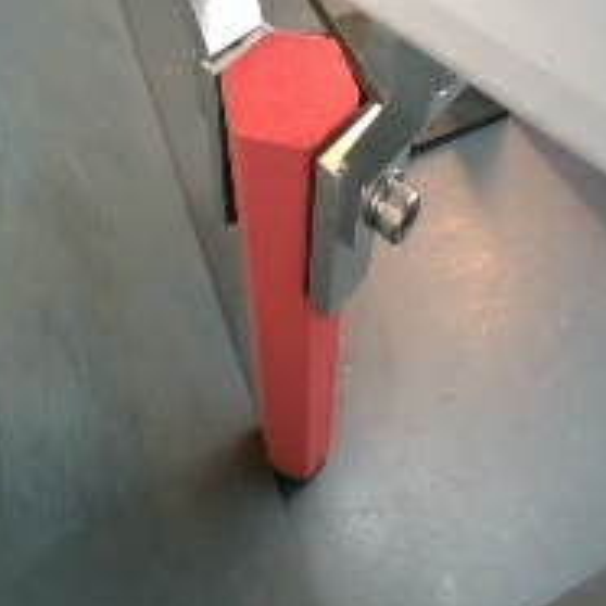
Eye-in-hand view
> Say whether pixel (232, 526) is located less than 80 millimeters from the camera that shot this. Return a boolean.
false
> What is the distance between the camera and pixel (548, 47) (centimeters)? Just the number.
6.8
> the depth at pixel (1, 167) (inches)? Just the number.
8.0
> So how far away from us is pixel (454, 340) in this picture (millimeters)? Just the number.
275
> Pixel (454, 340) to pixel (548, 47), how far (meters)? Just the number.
0.216
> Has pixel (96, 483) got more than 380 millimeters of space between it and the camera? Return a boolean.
false
